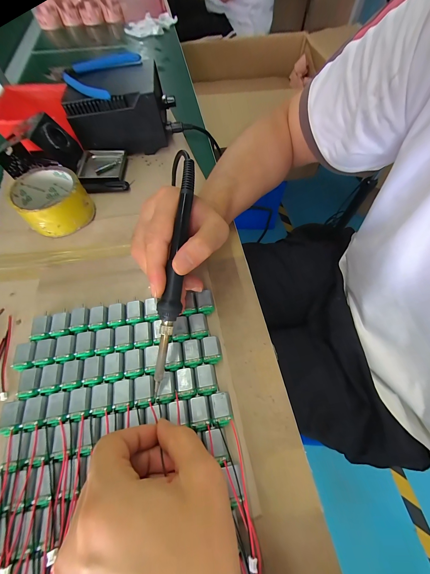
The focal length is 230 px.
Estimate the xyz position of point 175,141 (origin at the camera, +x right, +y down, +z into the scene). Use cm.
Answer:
(-6.9, -25.4, 39.7)

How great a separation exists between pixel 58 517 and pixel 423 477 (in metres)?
0.46

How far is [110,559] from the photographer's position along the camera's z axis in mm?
99

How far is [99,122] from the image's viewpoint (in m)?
0.34

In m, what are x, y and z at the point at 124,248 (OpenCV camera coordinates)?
(-0.120, -0.051, 0.302)

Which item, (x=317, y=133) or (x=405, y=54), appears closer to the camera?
(x=405, y=54)

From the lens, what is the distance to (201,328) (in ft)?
0.79

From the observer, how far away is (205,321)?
245 mm

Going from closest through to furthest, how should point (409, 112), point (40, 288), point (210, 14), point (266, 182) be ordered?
point (409, 112), point (40, 288), point (266, 182), point (210, 14)

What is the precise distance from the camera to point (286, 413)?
0.22 metres

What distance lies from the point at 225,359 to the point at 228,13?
1456 millimetres

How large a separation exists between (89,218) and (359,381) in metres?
0.43

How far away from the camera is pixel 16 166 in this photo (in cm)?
35.1

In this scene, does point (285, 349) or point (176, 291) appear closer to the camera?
point (176, 291)

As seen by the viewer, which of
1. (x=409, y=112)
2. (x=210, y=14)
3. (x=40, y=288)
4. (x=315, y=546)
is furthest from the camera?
(x=210, y=14)

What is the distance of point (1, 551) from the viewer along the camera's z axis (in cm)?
16.1

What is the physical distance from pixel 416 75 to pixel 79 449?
16.34 inches

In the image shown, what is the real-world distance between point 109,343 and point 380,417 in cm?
34.2

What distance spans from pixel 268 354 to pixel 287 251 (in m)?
0.23

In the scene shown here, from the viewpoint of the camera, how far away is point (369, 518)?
1.115 feet

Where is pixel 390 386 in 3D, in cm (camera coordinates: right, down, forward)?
(22.3, 12.6, 28.7)

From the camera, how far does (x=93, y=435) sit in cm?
19.5

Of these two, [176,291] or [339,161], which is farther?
[339,161]
